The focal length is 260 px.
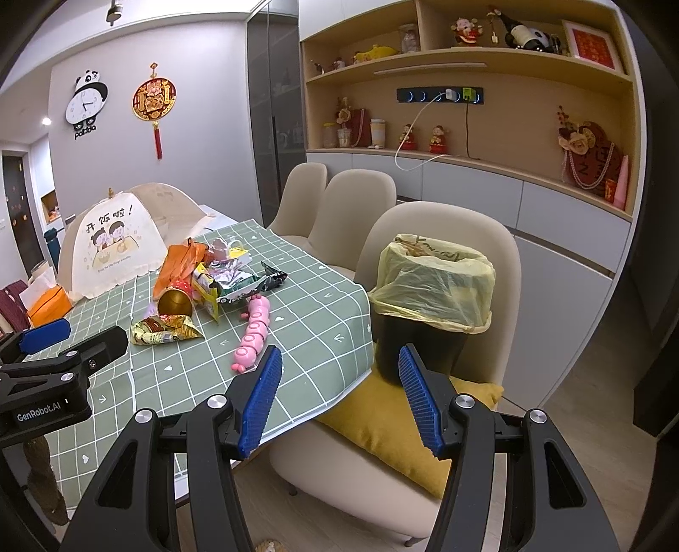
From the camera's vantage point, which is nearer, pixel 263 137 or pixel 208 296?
pixel 208 296

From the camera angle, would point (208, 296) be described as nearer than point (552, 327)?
Yes

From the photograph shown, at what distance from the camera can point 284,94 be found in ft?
4.572

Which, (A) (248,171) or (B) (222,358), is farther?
(A) (248,171)

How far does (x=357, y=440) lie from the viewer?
490 millimetres

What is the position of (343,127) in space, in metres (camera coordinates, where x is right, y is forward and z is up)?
(0.017, 1.399, 0.967)

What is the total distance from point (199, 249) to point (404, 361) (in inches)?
20.94

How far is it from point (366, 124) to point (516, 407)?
1.739 meters

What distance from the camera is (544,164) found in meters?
0.751

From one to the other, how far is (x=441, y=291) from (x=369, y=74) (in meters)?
1.324

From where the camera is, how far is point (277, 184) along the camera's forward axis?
1877mm

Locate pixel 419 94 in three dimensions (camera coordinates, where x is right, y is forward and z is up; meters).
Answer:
(0.395, 1.020, 0.956)

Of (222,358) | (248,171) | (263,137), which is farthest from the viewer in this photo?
(248,171)

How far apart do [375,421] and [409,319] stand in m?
0.226

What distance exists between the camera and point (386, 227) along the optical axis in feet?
1.980

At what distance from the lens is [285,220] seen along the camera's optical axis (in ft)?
5.153

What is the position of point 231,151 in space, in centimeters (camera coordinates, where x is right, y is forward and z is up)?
(-93.4, 189.2, 114.3)

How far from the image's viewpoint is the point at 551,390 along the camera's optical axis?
0.776 metres

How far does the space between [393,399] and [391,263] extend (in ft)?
0.910

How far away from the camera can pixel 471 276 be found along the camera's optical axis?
387mm

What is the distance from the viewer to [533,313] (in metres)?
0.784

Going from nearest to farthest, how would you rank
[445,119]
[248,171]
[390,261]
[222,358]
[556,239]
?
[222,358]
[390,261]
[556,239]
[445,119]
[248,171]

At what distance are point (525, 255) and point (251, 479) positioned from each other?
4.288 ft
